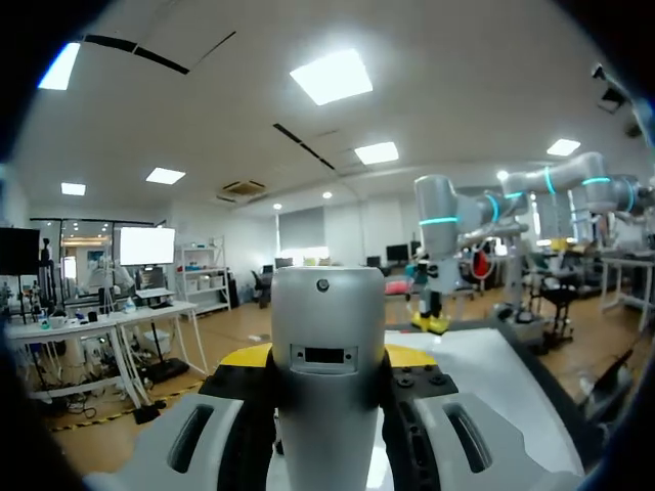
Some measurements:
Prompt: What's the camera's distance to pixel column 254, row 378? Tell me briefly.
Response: Somewhere near 0.2ft.

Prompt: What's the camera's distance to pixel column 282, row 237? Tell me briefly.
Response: Somewhere near 19.0ft.

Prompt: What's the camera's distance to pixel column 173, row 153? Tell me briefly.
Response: Somewhere near 7.1ft.

